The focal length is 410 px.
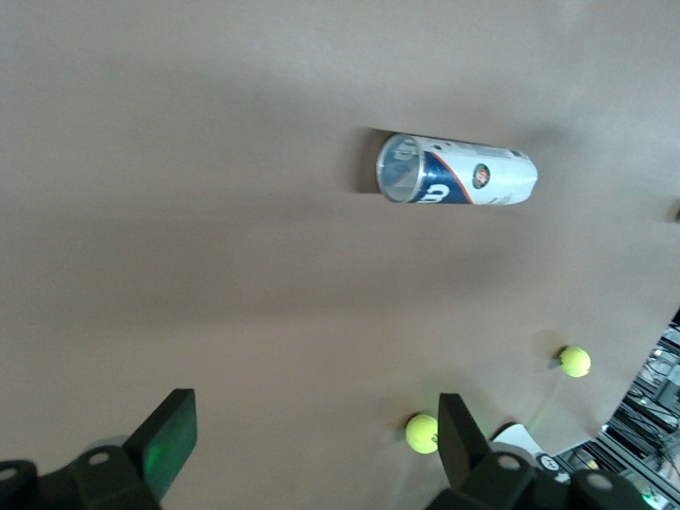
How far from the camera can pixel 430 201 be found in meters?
0.466

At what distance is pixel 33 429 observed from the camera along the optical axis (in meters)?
0.413

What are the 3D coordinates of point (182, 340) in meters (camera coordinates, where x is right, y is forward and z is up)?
(-0.179, 0.455, -0.090)

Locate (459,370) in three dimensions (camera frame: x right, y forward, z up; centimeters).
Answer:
(22.1, 78.3, -21.1)

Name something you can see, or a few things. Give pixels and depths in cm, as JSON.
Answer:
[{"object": "can", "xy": [457, 175], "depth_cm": 45.6}]

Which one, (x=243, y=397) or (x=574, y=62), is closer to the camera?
(x=243, y=397)

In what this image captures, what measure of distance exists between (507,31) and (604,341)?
36.39 inches

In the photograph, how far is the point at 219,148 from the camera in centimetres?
38.5

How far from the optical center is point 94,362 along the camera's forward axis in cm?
41.4

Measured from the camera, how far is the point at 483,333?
770 mm

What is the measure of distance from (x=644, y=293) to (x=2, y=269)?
1.333 metres

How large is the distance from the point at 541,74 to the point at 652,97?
0.315 metres

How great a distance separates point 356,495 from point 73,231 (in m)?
0.702

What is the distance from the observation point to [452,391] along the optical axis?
2.641 feet

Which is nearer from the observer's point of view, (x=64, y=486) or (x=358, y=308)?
(x=64, y=486)

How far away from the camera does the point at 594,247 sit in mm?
842

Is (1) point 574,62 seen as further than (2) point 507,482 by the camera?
Yes

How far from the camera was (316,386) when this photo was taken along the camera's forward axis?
1.961ft
